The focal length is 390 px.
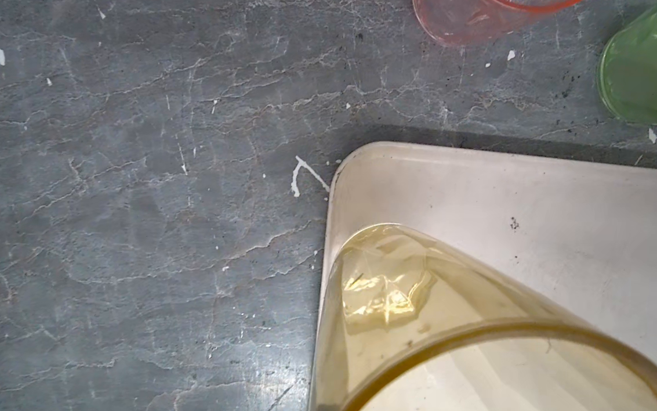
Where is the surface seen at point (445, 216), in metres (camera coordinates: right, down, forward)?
(0.078, 0.007, 0.265)

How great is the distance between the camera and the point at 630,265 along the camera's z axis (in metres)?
0.276

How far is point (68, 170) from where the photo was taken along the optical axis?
0.252 meters

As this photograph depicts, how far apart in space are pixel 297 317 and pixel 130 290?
0.115m

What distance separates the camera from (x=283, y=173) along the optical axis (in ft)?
0.855

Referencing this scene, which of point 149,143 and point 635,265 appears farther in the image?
point 635,265

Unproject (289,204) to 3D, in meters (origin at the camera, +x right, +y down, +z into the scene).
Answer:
(-0.027, -0.001, 0.262)

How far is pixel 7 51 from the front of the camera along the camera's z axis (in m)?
0.245

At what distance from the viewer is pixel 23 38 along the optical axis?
0.804 feet

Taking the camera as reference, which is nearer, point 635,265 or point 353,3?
point 353,3

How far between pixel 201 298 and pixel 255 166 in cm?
9.3

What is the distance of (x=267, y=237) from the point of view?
0.263 m

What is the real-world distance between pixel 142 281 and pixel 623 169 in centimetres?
32.5

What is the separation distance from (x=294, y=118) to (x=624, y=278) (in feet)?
0.820

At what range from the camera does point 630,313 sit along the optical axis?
278mm

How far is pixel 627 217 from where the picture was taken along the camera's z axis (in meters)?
0.273

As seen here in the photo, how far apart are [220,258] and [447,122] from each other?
0.175m

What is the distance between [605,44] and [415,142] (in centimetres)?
13.7

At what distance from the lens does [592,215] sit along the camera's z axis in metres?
0.271

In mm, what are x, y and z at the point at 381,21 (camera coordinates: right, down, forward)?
(34, -110, 257)
